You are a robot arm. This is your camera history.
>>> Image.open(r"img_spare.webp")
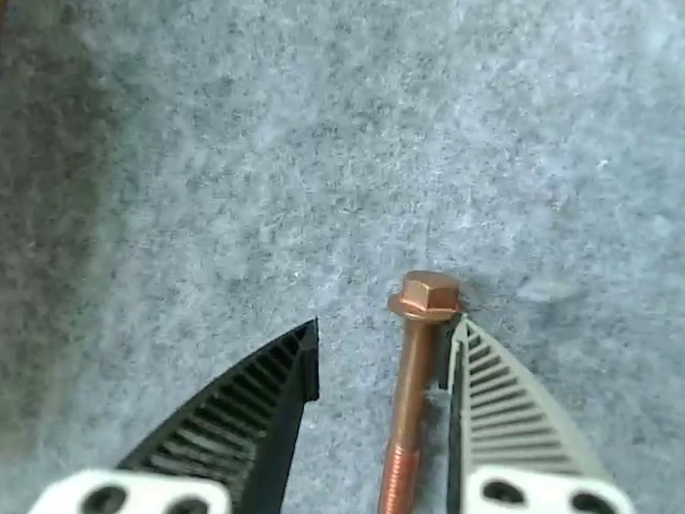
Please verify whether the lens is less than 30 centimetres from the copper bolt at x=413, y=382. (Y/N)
Y
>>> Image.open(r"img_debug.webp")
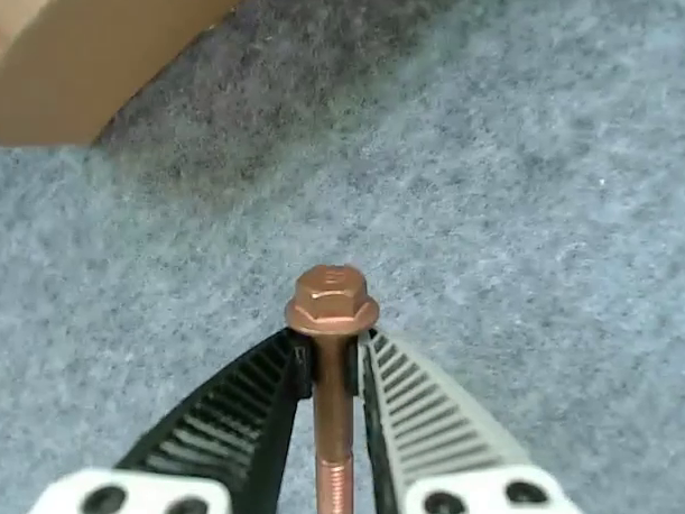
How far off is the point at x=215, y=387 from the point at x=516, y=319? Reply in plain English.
roughly 9.0 centimetres
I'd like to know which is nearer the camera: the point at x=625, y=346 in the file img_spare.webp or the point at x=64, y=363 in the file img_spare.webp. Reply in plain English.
The point at x=625, y=346 in the file img_spare.webp sits closer.
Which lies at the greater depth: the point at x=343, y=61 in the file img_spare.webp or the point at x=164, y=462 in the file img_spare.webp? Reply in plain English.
It would be the point at x=343, y=61 in the file img_spare.webp.
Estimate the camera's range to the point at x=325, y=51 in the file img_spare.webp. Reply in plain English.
Roughly 13.0 centimetres from the viewpoint.
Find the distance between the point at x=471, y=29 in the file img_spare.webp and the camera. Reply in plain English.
The camera is 12.5 centimetres from the point at x=471, y=29 in the file img_spare.webp.
